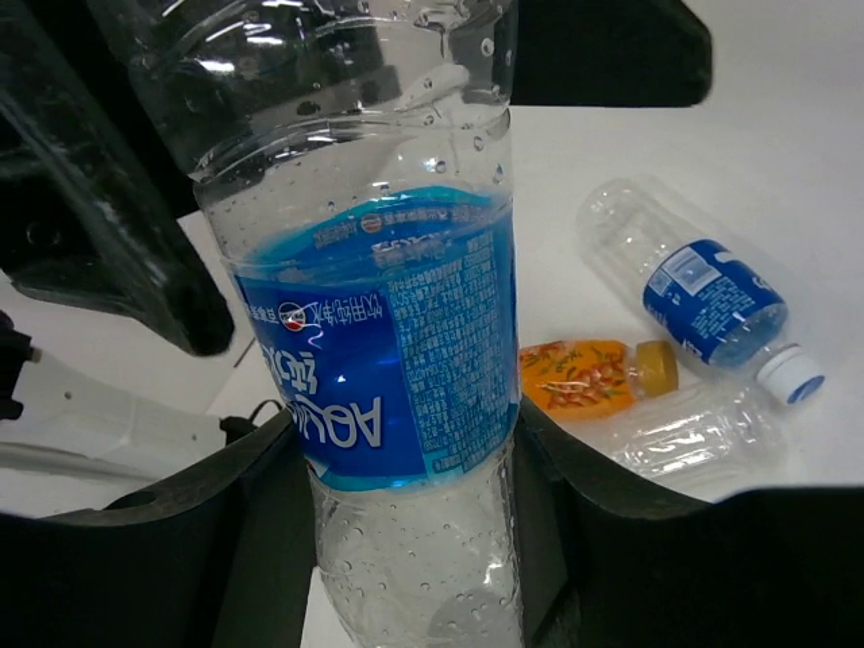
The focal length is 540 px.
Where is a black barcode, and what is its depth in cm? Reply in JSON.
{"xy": [685, 266], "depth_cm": 35.1}
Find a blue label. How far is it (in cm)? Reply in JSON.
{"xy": [704, 293], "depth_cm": 33.6}
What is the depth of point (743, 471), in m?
0.342
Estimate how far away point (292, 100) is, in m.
0.082
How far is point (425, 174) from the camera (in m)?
0.084
